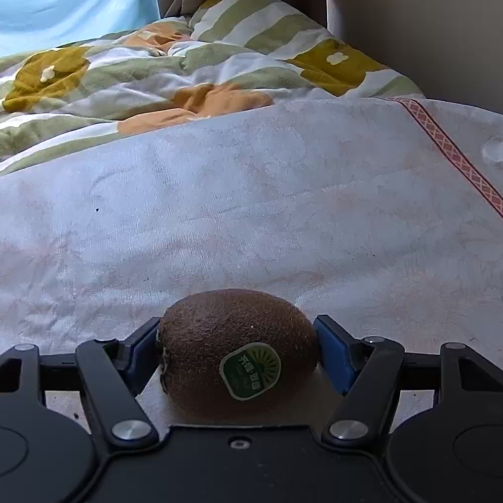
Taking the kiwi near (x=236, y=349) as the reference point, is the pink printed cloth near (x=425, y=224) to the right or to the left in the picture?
Right.
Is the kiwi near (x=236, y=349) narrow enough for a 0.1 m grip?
Yes.
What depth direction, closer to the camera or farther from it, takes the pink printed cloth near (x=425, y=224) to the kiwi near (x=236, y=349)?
Closer.
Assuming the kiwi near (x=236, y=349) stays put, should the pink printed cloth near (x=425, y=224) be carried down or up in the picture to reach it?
Down.
